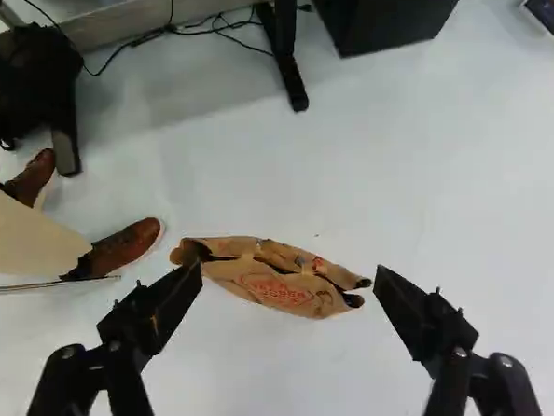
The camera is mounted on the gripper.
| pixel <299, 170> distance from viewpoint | 81.7cm |
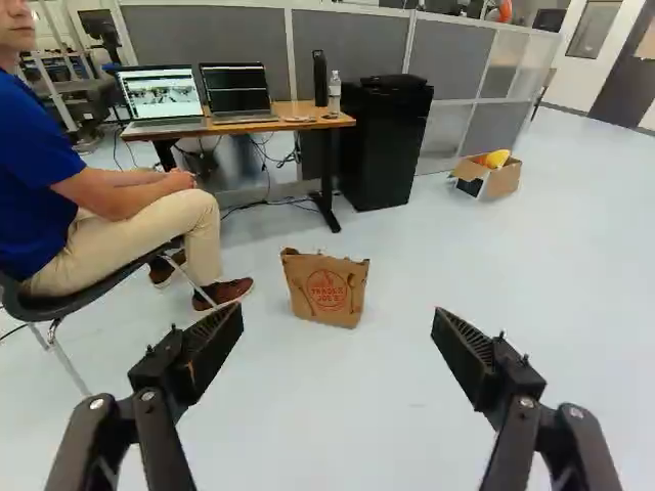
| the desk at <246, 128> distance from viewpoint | 103.7cm |
